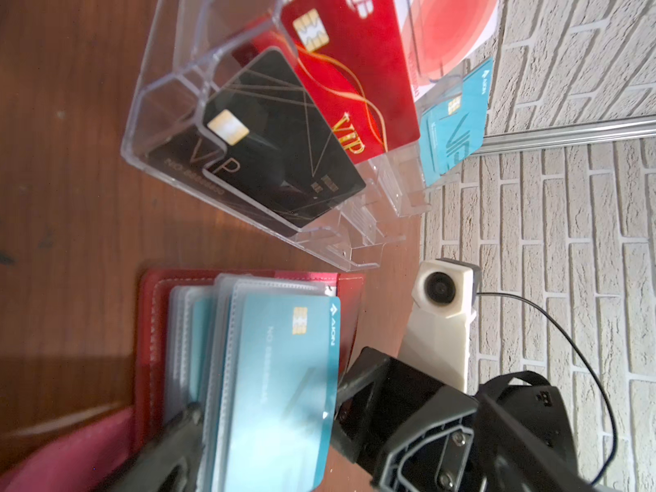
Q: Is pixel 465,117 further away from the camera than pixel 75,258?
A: Yes.
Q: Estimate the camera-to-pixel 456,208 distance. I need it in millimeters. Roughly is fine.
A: 746 mm.
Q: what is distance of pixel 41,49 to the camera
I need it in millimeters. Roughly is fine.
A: 75 mm.
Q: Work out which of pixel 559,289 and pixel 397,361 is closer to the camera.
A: Pixel 397,361.
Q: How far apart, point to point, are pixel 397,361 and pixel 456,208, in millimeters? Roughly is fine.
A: 659 mm.
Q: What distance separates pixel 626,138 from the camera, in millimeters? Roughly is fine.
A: 614 mm.
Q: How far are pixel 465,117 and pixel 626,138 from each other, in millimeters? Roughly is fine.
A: 740 mm.
